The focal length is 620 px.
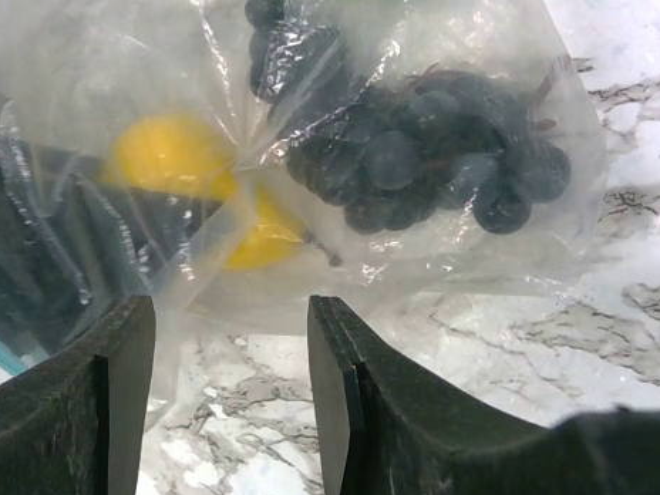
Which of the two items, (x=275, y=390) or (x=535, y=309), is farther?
(x=275, y=390)

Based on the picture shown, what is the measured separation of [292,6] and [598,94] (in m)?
0.109

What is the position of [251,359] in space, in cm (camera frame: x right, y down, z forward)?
(-4.0, 5.6, 31.0)

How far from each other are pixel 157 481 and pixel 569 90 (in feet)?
0.988

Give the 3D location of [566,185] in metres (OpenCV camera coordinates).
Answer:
(0.080, -0.021, 0.220)

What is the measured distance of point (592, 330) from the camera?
0.234 metres

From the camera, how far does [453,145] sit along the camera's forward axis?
0.710ft

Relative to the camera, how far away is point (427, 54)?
0.217 meters

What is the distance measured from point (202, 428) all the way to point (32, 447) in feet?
0.920

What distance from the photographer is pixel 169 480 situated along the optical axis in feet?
1.159

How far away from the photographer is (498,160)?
218 mm

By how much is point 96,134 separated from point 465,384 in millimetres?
174

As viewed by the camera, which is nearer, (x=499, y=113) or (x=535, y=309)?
(x=499, y=113)

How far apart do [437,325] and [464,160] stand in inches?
2.99

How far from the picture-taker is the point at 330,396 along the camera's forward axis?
121 millimetres

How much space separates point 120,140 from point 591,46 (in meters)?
0.163

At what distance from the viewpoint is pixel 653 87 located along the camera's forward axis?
8.36 inches

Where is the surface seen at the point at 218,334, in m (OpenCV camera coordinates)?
(-0.059, 0.045, 0.317)

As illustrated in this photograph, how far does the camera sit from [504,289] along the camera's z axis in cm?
24.6

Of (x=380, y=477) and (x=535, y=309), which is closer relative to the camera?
(x=380, y=477)

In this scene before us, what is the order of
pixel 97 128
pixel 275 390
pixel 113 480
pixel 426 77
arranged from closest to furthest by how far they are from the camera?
pixel 113 480
pixel 97 128
pixel 426 77
pixel 275 390

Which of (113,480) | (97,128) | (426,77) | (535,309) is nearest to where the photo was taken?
(113,480)

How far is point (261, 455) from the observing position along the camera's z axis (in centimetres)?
31.7
